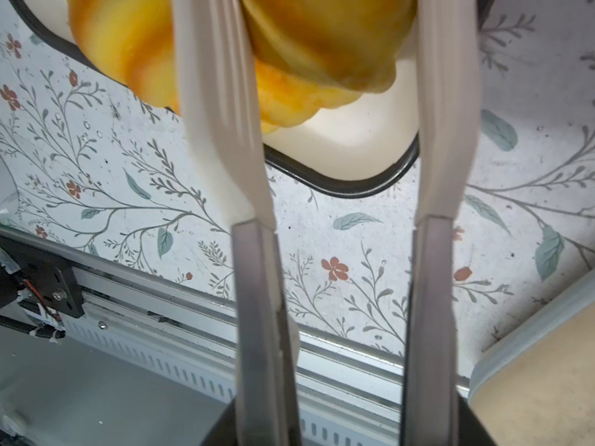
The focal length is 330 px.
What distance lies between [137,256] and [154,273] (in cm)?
2.1

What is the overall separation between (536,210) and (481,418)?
10.4 cm

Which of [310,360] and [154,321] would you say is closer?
[310,360]

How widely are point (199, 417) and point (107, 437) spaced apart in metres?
0.270

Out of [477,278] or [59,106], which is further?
[59,106]

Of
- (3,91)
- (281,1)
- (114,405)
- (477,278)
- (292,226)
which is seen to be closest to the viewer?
(281,1)

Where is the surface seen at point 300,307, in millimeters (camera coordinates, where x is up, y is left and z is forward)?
(-58, -5, 256)

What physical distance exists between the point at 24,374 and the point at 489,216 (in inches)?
28.89

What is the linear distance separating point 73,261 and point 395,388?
332 mm

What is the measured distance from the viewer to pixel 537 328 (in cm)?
14.7

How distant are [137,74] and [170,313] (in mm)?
235

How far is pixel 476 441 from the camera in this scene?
0.069 m

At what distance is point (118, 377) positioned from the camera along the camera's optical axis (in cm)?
45.8

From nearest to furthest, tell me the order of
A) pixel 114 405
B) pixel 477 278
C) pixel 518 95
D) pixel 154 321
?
pixel 518 95, pixel 477 278, pixel 154 321, pixel 114 405

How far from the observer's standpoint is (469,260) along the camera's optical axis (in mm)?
175

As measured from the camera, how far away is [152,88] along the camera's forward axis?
16.0cm

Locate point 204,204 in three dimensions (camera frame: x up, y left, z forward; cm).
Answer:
(1.3, 6.4, 25.3)

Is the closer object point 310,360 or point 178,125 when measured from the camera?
point 178,125

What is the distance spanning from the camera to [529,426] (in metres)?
0.149

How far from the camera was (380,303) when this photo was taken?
219mm

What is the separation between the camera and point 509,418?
15.5cm

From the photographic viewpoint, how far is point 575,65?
0.380 ft

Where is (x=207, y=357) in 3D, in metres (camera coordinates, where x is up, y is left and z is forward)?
(-0.118, 0.082, 0.343)
